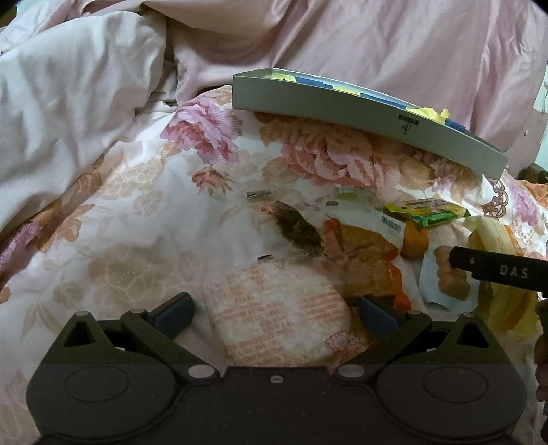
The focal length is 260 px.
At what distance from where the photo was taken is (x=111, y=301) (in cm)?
12.7

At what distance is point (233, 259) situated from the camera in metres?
0.179

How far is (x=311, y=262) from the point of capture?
0.163m

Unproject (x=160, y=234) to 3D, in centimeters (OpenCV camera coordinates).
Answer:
(-8.5, -0.1, 17.4)

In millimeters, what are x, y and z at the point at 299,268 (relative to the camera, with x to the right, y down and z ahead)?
(13, 19, 147)

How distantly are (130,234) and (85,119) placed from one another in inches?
5.37

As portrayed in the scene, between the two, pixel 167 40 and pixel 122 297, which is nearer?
pixel 122 297

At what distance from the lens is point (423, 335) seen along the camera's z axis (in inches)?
2.99

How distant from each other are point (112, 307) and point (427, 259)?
25.8cm

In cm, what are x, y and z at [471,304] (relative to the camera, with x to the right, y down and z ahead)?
(16.6, 5.8, 16.7)

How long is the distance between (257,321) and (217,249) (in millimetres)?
79

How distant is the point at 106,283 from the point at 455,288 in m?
0.263

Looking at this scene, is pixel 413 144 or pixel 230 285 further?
pixel 413 144

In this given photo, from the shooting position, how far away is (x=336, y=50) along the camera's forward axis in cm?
45.7

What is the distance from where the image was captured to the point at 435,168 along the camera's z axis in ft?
0.901

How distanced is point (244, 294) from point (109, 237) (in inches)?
4.75

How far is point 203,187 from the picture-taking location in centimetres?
23.8

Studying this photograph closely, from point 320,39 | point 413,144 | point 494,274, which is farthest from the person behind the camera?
point 320,39

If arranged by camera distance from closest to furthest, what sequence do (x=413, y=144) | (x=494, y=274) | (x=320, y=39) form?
1. (x=494, y=274)
2. (x=413, y=144)
3. (x=320, y=39)

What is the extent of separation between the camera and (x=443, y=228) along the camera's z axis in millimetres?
252

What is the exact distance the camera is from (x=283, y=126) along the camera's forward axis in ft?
0.914

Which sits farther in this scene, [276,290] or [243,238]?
[243,238]

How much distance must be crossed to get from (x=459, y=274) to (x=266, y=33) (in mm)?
475
